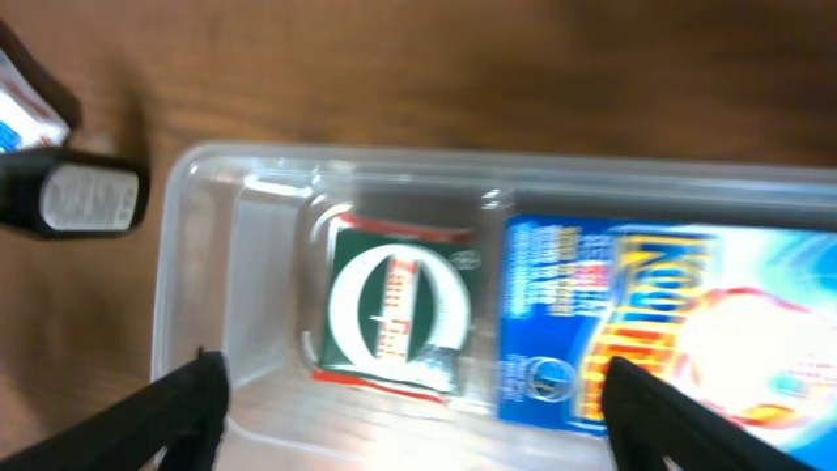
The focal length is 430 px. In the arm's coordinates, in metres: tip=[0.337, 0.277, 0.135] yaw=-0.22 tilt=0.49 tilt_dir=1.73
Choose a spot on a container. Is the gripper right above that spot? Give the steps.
Container: at (256, 195)
Spot straight below the gripper: (453, 325)
Error right in the image ≈ -0.129 m
Error up in the image ≈ 0.063 m
Image right, in the arm's axes = (cos(yaw), sin(yaw)) = (cos(-0.22), sin(-0.22)) = (0.976, -0.218)
Image up, in the arm's axes = (-sin(yaw), cos(yaw)) = (0.218, 0.976)
Move = error right · image right + error up · image up = -0.129 · (0.976, -0.218) + 0.063 · (0.218, 0.976) = (-0.112, 0.090) m
Goal = tip + move = (0.337, 0.277) + (-0.112, 0.090) = (0.225, 0.367) m
Length of the move = √((-0.112)² + 0.090²) = 0.144 m
Lined up (within 0.02 m)? 0.144 ≥ 0.02, so no
